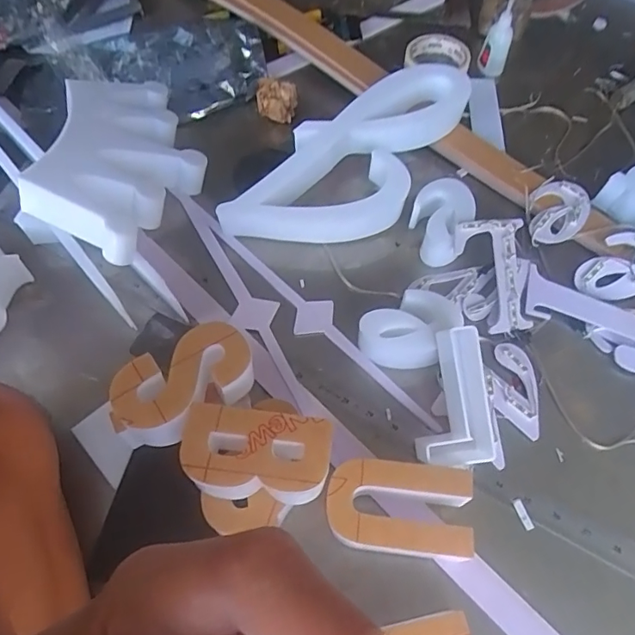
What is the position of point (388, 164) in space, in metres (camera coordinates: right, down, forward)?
(0.078, -0.168, 0.563)

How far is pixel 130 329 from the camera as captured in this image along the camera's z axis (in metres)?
0.525

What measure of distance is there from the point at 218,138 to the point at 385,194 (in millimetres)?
289

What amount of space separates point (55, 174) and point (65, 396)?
21.3 cm

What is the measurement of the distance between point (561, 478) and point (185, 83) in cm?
65.2

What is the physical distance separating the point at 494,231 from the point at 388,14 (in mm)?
447

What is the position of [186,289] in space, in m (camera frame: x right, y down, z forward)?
(-0.139, -0.030, 0.544)

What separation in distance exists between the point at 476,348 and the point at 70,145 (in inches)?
17.59

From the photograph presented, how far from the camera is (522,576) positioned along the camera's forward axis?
1.375 feet

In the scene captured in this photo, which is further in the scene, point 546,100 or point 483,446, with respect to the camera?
point 546,100

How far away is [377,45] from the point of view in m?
0.769

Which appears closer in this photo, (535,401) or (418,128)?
(535,401)

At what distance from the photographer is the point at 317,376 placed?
497mm

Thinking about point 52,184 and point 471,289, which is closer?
point 52,184

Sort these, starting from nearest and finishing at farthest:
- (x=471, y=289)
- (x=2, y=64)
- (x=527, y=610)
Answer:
(x=527, y=610), (x=471, y=289), (x=2, y=64)

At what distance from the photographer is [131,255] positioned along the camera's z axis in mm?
496

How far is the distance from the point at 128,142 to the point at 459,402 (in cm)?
44.5

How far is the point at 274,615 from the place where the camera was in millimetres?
89

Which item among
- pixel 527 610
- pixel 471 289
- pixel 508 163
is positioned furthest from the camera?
pixel 508 163

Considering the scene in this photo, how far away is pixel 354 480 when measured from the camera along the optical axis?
404mm

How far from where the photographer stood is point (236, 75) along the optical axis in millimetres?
688

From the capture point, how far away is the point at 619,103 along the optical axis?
68.9cm

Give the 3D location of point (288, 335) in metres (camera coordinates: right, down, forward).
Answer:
(-0.029, 0.018, 0.521)
